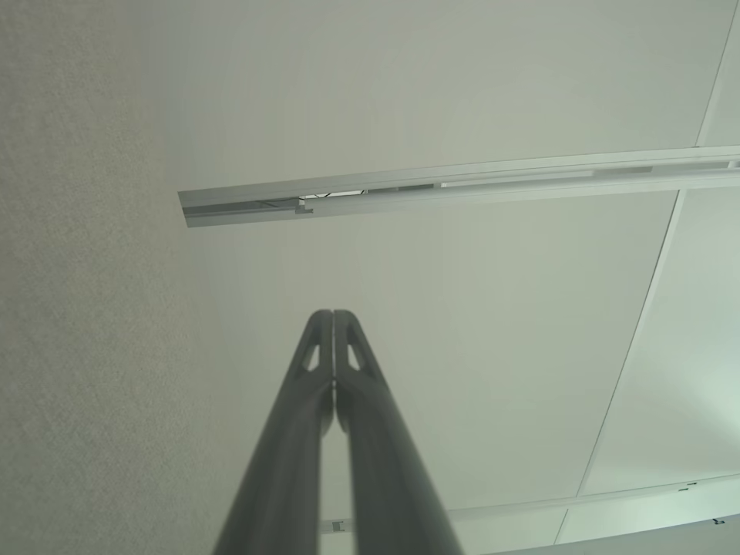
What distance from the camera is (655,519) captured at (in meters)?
1.30

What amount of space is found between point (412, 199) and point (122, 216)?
57.3 cm

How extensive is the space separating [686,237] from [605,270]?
18.5 cm

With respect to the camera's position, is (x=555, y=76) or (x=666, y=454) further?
(x=666, y=454)

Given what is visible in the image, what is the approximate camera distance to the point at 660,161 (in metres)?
0.78

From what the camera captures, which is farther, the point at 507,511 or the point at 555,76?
the point at 507,511

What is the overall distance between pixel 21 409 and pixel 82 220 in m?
0.11

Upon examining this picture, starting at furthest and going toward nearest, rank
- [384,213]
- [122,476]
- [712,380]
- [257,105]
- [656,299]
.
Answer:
[712,380]
[656,299]
[384,213]
[257,105]
[122,476]

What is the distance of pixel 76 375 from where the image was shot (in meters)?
0.19

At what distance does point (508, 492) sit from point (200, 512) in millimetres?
1092

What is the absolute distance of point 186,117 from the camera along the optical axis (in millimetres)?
633

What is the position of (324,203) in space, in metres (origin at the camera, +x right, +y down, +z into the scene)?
(-0.090, -0.147, 0.737)

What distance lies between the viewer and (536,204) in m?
0.79

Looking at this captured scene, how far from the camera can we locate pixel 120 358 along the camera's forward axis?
23.2 centimetres

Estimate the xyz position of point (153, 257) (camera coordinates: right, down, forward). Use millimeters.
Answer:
(-181, -18, 301)

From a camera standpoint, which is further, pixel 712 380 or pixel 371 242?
pixel 712 380

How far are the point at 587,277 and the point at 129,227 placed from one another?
0.90 metres

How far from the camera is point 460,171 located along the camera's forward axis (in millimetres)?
739

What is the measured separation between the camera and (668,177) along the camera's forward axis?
0.79 metres

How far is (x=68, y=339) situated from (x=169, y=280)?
14.5cm

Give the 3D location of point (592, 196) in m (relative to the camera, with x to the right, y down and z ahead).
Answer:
(0.452, -0.165, 0.803)

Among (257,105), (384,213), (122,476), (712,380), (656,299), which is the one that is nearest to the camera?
(122,476)

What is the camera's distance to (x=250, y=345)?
2.754ft
